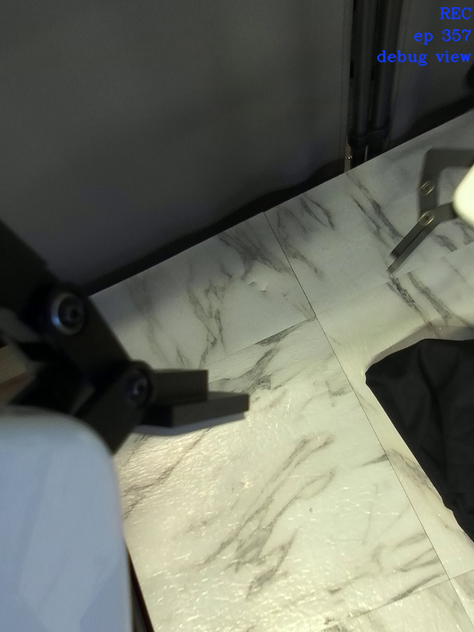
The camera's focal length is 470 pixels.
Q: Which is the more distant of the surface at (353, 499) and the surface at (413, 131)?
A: It's the surface at (413, 131).
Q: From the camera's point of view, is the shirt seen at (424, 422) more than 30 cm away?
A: yes
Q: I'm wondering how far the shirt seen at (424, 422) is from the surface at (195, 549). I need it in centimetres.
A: Roughly 28.0 cm in a straight line.
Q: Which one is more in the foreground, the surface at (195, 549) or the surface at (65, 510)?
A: I'd say the surface at (65, 510).
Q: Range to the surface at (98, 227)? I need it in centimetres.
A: I'd estimate 55.3 cm.
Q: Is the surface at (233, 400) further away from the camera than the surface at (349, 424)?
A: no
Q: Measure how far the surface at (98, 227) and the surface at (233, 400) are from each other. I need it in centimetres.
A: About 46.4 cm, straight-line.
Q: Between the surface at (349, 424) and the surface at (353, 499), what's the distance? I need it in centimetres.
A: Best guess: 7.8 cm.
